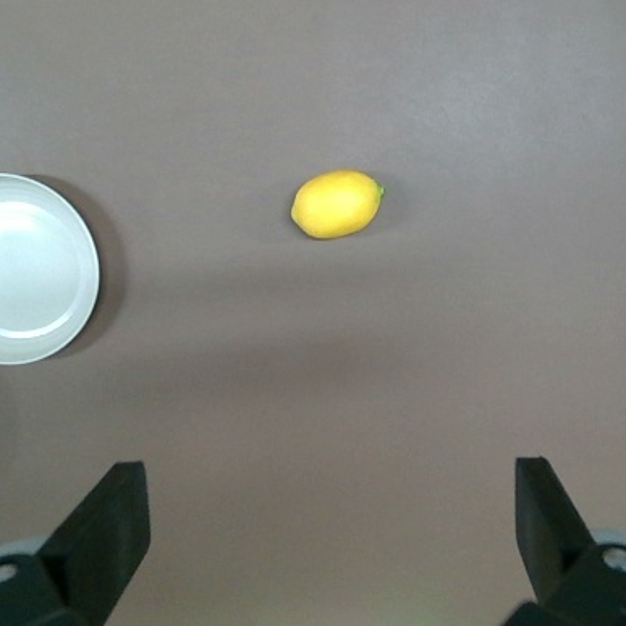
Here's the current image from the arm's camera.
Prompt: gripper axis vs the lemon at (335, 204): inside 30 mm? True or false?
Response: false

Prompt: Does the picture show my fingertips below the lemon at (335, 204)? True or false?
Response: true

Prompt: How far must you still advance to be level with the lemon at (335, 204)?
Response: 42.9 cm

